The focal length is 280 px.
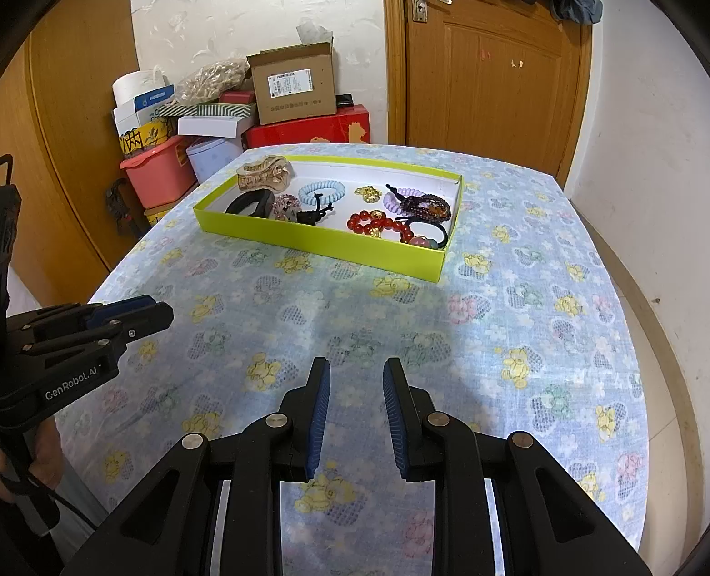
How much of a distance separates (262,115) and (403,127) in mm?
510

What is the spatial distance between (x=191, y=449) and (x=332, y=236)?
0.191 m

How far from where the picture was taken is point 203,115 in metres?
0.631

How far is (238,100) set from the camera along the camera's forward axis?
25.11 inches

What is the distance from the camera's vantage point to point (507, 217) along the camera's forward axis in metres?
0.282

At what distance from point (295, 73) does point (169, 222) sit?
63.1 cm

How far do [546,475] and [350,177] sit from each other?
35.6 centimetres

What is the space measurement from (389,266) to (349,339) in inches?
2.80

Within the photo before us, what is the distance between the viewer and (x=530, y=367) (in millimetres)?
159

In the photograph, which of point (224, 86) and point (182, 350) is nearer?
point (182, 350)

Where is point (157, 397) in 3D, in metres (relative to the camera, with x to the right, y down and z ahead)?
(-0.146, 0.080, 0.157)

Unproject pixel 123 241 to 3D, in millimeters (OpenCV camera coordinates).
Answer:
(-782, -166, 695)

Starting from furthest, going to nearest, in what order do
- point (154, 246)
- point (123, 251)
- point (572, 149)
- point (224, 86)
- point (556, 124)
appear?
point (572, 149), point (556, 124), point (123, 251), point (224, 86), point (154, 246)

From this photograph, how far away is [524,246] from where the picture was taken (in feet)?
0.807

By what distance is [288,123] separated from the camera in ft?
2.436

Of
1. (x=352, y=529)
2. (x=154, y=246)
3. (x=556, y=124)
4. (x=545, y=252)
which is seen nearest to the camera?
(x=352, y=529)

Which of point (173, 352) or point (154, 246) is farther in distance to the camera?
point (154, 246)

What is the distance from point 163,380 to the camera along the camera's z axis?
6.59 inches

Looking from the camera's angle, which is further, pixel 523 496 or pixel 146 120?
pixel 146 120

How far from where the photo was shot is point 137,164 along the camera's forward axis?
61.6 cm

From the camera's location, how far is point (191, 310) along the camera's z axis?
0.213 meters

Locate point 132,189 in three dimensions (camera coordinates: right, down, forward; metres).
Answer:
(-0.768, -0.348, 0.689)

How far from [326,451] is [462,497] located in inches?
4.35
